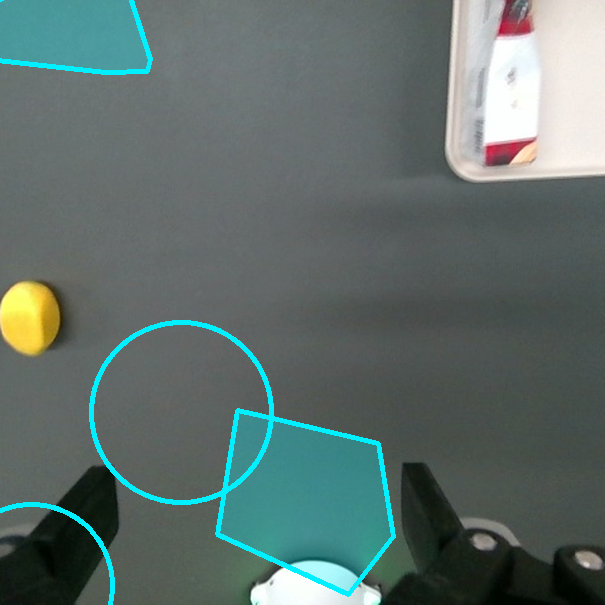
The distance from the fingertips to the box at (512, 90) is 434 mm.
